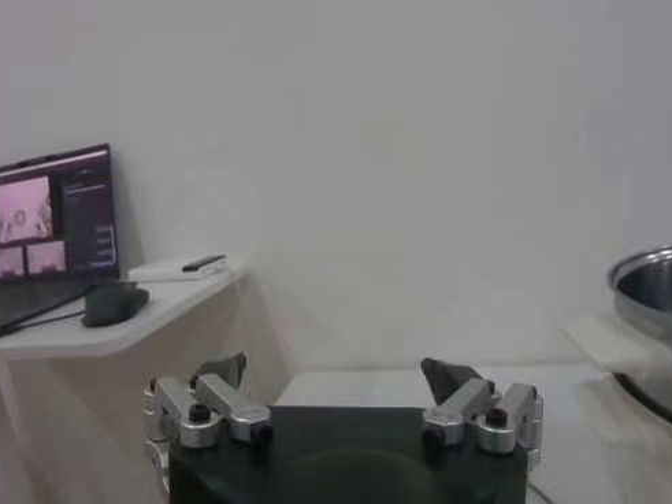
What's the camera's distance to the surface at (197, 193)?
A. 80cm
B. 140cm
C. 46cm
A
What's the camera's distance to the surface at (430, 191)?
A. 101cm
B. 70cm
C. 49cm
B
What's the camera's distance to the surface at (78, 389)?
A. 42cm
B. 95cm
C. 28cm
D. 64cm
B
